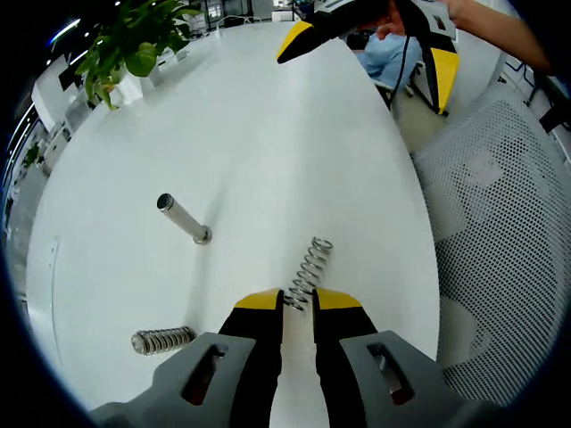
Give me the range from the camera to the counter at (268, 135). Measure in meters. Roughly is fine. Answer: about 0.20m
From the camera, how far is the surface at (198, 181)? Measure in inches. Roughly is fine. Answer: about 7in
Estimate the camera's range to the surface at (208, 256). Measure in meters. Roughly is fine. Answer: about 0.13m
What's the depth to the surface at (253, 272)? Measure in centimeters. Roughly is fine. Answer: about 13cm
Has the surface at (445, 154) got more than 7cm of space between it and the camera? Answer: yes
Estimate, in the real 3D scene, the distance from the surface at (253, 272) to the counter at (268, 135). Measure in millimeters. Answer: about 143mm
